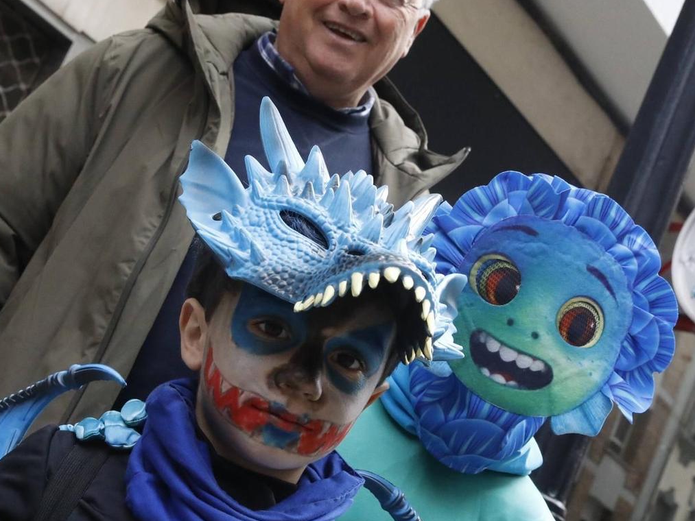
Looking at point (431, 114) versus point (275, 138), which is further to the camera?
point (431, 114)

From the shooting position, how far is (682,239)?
8295mm

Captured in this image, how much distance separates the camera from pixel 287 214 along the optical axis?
5.58 ft

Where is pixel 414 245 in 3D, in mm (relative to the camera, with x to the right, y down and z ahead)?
(83, -18, 1714)

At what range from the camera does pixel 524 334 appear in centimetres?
208

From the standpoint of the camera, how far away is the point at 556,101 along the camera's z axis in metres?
9.32

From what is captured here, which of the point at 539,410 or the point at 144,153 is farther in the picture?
the point at 144,153

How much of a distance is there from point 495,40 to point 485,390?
22.5 feet

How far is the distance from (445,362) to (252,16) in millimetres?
1156

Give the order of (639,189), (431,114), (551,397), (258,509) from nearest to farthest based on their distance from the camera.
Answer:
(258,509), (551,397), (639,189), (431,114)

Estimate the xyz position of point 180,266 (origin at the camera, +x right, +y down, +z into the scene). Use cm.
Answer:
(-31, 1, 255)

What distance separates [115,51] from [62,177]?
0.96 ft

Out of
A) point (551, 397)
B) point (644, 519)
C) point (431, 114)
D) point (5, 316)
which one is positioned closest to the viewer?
point (551, 397)

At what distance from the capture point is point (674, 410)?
462 inches

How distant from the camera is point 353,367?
1696mm

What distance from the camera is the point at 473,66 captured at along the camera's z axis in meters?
8.51

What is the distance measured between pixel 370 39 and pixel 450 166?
318 mm

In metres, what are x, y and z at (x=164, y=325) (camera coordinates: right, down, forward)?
(-0.34, 0.12, 2.51)

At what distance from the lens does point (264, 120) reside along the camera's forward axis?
1828 mm

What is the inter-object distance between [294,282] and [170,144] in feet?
3.47

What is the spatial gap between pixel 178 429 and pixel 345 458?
22.6 inches

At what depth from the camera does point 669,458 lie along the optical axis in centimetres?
1183

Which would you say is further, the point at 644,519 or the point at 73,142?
the point at 644,519
